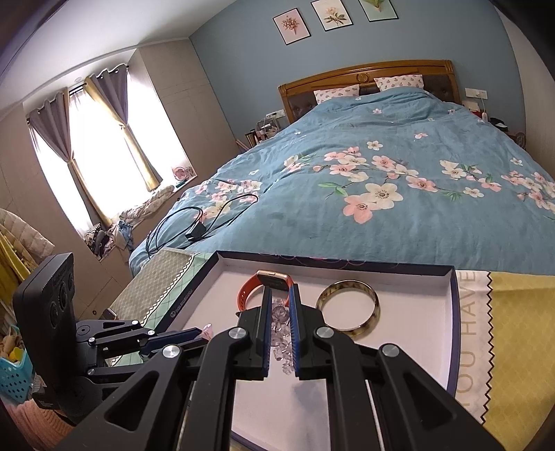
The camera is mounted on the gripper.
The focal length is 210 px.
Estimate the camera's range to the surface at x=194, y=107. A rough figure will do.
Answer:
approx. 207 cm
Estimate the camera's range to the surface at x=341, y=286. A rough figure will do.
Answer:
approx. 21 cm
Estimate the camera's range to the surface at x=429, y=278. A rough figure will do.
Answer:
approx. 16 cm
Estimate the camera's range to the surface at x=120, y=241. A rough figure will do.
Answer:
approx. 160 cm
